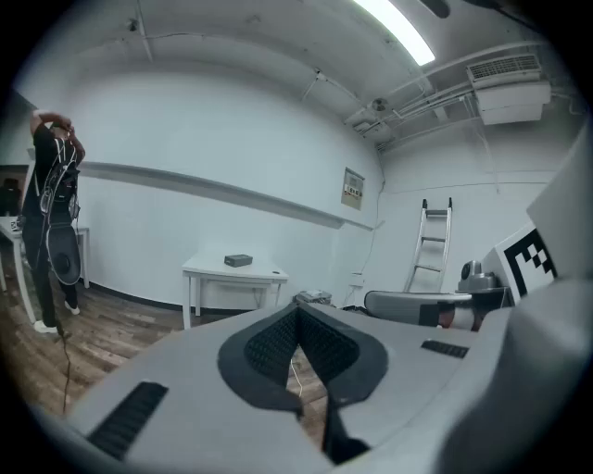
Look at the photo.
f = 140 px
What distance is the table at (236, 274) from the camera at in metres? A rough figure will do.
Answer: About 1.0 m.
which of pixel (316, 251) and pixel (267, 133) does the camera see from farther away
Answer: Pixel (316, 251).
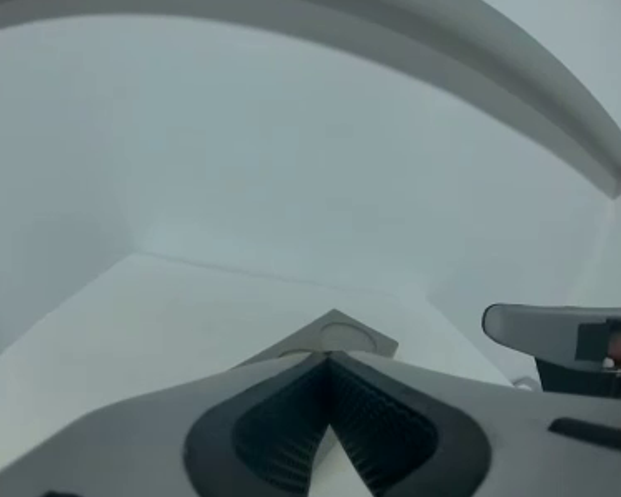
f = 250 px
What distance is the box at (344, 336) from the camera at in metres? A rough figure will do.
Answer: About 0.4 m.
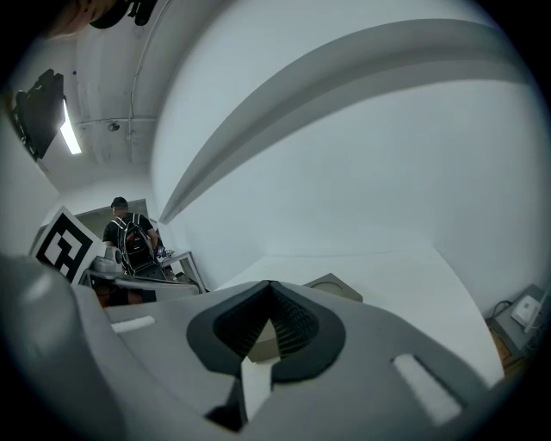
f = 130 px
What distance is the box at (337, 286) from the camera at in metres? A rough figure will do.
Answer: About 0.3 m.
